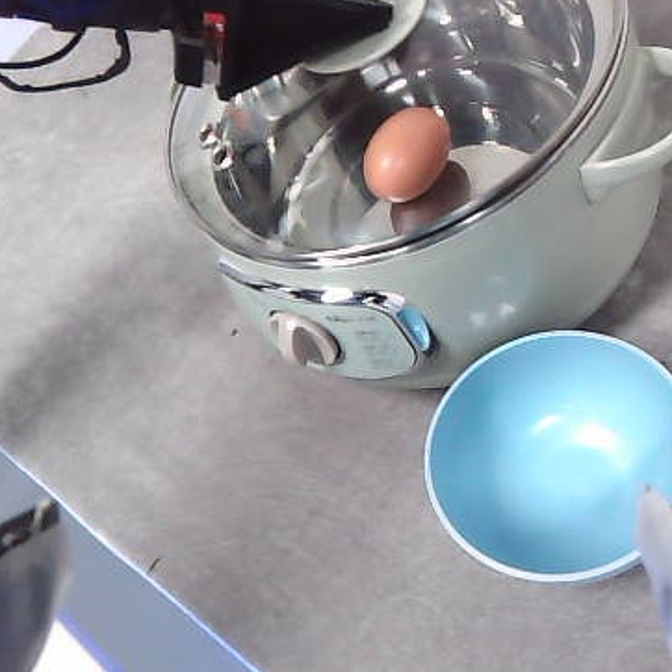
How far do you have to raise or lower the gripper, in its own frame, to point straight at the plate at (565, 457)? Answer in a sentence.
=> It's 5in down in the gripper's frame.
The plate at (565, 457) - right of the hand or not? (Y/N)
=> Y
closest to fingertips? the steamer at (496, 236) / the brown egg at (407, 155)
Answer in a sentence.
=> It would be the steamer.
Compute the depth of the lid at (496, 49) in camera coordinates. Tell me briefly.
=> 18in.
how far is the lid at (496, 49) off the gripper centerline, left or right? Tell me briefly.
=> Just about 3in to the right.
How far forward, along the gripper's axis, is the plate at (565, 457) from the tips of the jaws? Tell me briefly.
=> Something like 10in.
